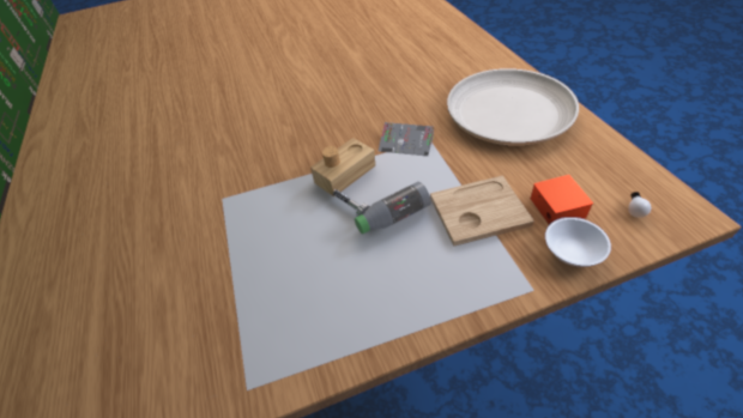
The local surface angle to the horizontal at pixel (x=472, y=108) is 0 degrees.
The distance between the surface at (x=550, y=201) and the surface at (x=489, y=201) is 10 centimetres.
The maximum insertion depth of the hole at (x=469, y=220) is 1 centimetre.
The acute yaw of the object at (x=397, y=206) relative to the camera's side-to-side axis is 31 degrees.
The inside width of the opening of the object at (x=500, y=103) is 25 centimetres.
